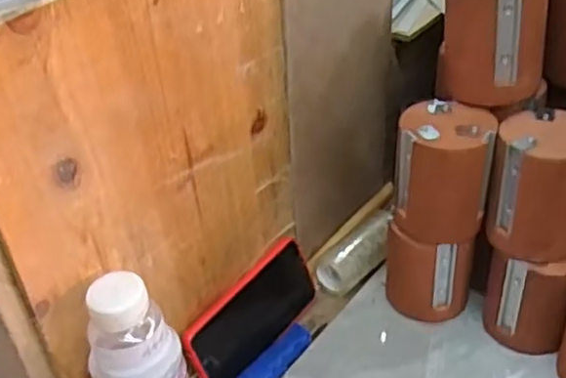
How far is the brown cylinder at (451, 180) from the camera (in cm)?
58.0
